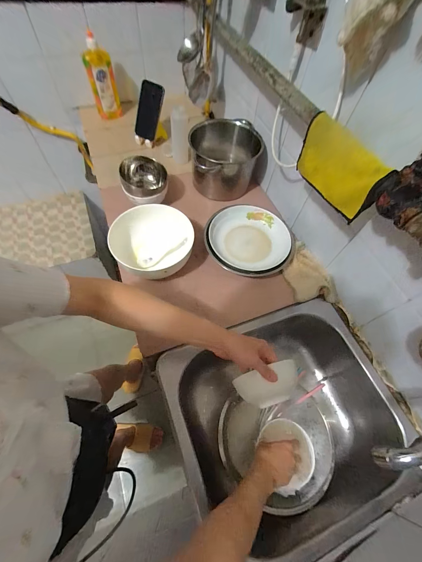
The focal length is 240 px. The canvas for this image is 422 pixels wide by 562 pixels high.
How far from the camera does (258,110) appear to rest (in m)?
0.639

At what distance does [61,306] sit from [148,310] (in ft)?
0.371

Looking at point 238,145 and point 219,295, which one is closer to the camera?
point 219,295

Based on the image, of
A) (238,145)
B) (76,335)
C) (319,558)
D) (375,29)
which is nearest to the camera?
(375,29)

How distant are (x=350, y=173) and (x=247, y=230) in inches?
11.27

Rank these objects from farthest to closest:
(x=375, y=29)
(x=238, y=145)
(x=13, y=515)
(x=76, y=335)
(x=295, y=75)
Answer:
(x=76, y=335)
(x=238, y=145)
(x=295, y=75)
(x=375, y=29)
(x=13, y=515)

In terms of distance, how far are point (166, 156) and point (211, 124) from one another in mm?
173

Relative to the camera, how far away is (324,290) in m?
0.551

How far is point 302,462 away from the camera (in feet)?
1.539

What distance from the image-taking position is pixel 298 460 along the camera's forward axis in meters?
0.461

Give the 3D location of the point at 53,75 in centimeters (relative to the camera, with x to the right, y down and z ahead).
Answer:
(-48.9, -63.7, 74.7)

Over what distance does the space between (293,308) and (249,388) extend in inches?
8.51

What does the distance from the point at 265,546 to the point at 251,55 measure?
893 mm

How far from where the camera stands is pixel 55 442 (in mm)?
274

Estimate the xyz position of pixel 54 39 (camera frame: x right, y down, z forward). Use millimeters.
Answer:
(-434, -668, 668)

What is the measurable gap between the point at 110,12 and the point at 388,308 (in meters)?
1.044

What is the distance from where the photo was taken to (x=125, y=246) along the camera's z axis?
0.581m

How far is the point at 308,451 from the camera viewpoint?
0.478 m

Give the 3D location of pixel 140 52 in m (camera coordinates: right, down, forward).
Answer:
(-0.203, -0.654, 0.695)

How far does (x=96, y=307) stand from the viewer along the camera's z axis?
340 mm

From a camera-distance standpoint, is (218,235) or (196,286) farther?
(218,235)

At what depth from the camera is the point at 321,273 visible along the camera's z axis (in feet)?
1.876

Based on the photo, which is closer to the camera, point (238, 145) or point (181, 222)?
point (181, 222)
